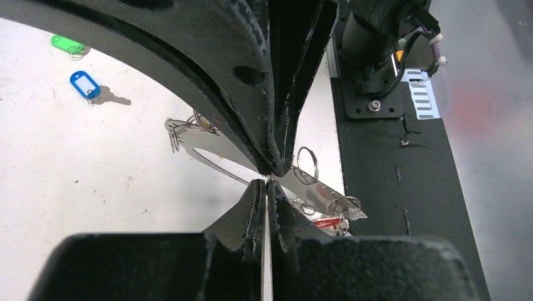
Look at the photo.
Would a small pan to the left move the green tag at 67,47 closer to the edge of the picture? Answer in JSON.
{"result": "no"}

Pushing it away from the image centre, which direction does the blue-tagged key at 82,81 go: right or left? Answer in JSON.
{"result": "left"}

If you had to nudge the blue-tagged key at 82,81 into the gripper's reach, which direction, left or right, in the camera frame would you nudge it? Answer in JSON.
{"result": "right"}

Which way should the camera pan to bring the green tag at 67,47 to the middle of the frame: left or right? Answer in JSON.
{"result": "left"}

